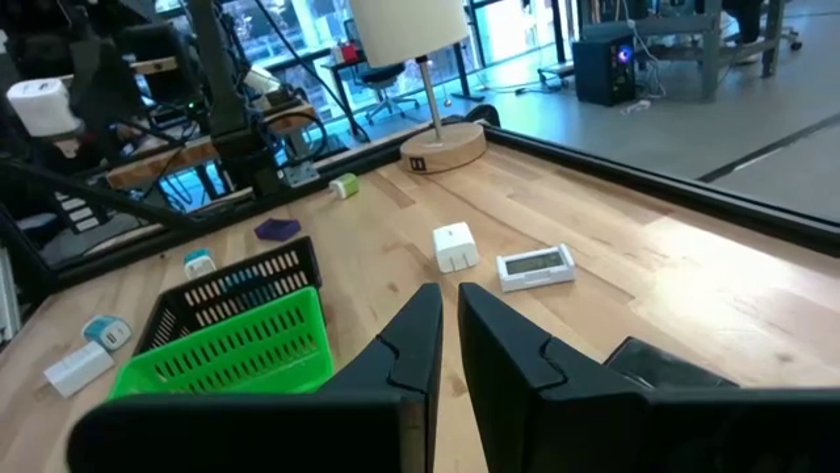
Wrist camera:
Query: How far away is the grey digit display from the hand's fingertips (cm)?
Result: roughly 27.5cm
